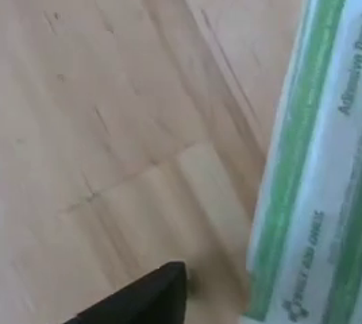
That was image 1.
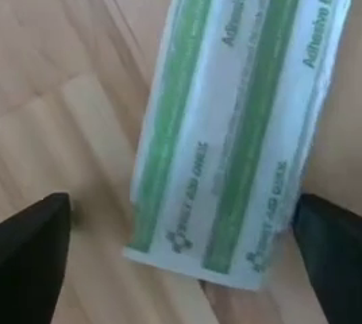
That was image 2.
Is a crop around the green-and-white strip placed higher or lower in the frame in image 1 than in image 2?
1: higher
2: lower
2
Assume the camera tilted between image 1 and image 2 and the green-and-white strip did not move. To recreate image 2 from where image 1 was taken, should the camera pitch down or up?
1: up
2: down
2
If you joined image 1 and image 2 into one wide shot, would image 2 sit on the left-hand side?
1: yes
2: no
2
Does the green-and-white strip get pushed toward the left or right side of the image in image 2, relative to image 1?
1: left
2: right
1
